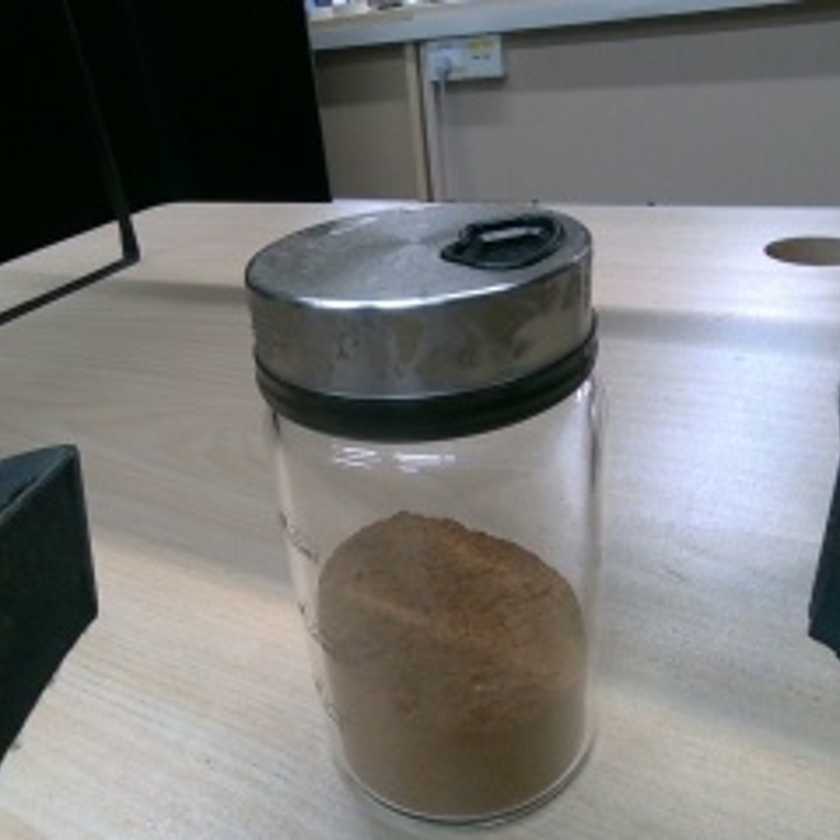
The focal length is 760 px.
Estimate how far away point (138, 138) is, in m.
1.247
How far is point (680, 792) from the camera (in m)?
0.148
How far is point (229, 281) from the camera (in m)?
0.480
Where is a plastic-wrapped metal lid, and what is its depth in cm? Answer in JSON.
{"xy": [421, 309], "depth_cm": 10.0}
